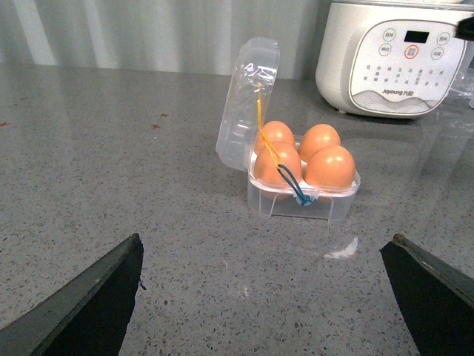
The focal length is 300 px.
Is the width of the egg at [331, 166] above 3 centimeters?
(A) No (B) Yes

(B) Yes

